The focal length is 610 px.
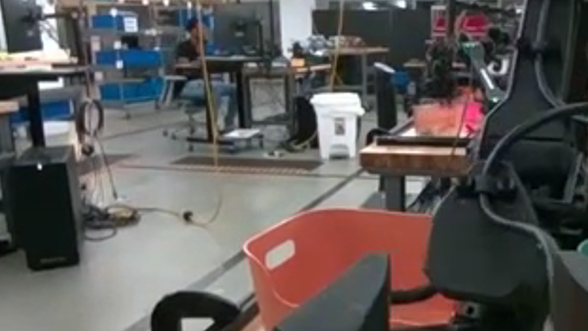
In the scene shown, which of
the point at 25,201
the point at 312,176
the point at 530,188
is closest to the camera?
the point at 530,188

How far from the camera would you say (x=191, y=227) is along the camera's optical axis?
13.568ft

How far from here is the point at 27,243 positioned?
3635 mm

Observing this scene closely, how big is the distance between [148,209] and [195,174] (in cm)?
96.4

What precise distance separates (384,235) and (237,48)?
5.522 m

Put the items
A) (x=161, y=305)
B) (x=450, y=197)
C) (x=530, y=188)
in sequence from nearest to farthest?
1. (x=450, y=197)
2. (x=530, y=188)
3. (x=161, y=305)

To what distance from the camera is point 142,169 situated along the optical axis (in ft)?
18.636

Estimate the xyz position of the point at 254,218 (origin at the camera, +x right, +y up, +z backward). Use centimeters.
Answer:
(-24.7, -35.8, -426.8)

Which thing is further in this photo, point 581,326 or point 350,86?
point 350,86

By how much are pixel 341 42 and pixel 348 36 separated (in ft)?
0.405

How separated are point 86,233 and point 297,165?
1.965 meters

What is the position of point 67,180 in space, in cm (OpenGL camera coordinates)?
(-118.5, -8.3, -358.9)

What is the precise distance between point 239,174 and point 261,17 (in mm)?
1584

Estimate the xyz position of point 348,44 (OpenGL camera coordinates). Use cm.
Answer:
(52.8, 113.9, -580.5)

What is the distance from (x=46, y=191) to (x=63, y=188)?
0.281ft

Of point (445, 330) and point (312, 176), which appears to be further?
point (312, 176)

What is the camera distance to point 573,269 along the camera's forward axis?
0.295ft

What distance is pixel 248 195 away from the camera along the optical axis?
483.3 cm

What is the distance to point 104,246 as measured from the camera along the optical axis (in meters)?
3.915

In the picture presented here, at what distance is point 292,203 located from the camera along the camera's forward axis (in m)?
4.568

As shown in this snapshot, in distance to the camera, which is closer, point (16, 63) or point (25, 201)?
point (25, 201)

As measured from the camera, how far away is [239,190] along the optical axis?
5.047 metres

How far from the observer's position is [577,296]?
3.35 inches
